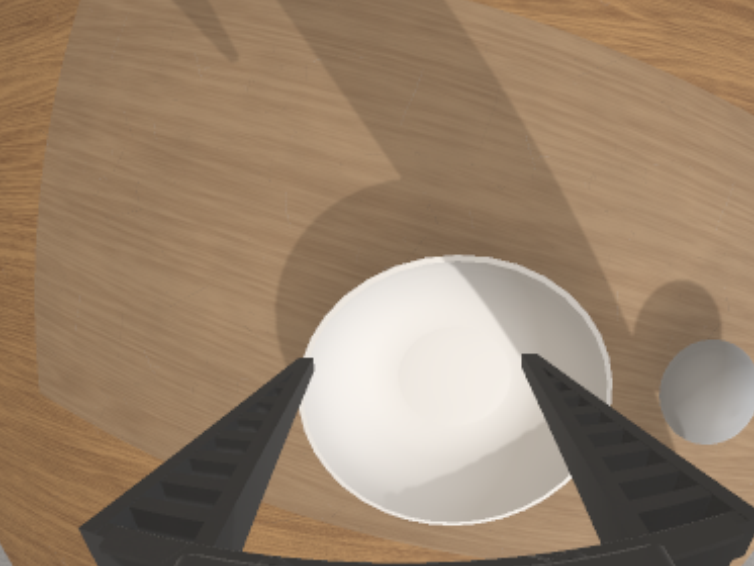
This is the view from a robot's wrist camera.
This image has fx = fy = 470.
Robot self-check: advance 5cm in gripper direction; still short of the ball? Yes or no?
Yes.

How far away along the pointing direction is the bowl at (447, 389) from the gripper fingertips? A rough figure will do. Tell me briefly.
14cm or so.

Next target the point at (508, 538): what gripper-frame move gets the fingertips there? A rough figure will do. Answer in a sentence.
I'd say 7cm right, 22cm down and 14cm forward.

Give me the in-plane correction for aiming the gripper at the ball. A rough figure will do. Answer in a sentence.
The offset is 16cm right and 6cm down.

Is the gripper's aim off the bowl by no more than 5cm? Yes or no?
No.

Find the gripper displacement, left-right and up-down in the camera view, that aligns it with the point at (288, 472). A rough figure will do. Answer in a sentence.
Correction is 9cm left and 16cm down.

